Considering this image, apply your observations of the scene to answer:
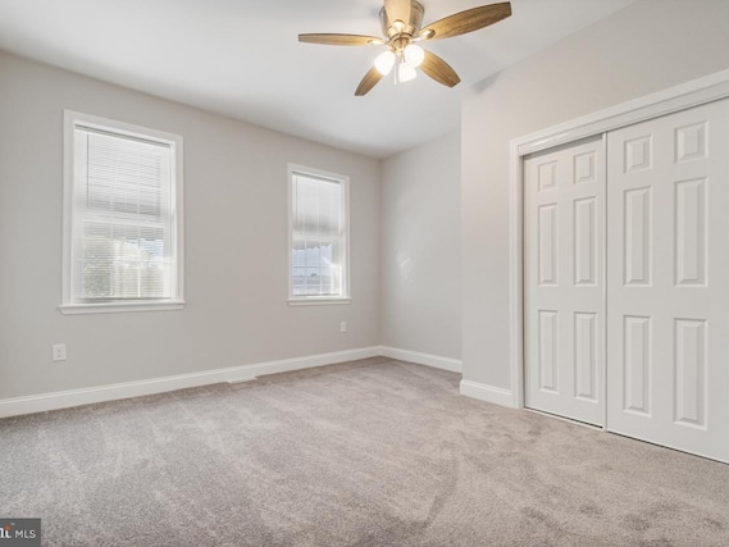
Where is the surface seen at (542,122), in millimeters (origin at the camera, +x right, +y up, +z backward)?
(1345, 1143, -3044)

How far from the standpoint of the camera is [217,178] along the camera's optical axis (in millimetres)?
4129

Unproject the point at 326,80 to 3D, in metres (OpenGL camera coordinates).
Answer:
(-0.33, 1.66, -3.44)

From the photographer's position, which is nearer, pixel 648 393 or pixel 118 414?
pixel 648 393

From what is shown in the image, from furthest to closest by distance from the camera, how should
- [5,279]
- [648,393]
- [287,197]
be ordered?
1. [287,197]
2. [5,279]
3. [648,393]

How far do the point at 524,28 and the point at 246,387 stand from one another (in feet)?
12.3

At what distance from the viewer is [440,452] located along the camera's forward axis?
92.7 inches

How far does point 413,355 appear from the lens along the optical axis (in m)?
5.12

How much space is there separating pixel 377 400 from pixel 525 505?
1.76m

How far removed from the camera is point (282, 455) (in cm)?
235

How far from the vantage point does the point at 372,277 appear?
220 inches

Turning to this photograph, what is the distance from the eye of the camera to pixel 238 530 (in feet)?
5.30

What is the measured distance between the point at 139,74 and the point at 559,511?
4134 millimetres

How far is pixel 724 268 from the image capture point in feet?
7.22

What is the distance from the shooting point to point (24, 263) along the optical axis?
3.07 m

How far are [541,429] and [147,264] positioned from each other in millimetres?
3552

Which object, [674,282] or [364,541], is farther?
[674,282]

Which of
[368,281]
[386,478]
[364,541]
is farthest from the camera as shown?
[368,281]

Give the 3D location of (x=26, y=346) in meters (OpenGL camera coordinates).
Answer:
(-2.60, -0.56, -3.07)

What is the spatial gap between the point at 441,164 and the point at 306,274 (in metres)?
2.11

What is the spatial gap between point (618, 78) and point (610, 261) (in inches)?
47.0

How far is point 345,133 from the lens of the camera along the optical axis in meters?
4.69

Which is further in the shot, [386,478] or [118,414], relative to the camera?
[118,414]
